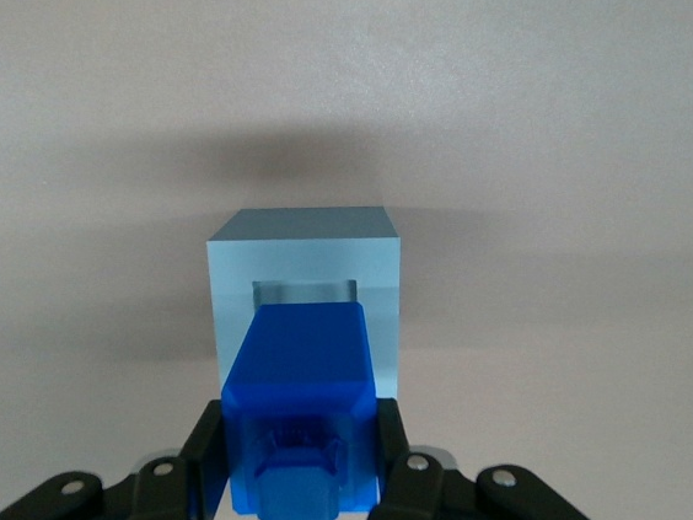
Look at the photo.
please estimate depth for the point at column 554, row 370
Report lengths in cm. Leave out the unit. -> 33.4
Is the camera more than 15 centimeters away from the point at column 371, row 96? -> Yes.
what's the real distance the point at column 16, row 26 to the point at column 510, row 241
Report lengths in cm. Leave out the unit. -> 32.2
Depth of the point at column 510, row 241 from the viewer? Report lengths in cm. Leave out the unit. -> 30.6
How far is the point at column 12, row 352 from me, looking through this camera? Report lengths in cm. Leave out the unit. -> 32.0
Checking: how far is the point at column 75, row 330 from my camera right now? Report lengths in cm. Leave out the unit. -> 31.7
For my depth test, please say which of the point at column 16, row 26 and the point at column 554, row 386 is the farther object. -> point at column 554, row 386
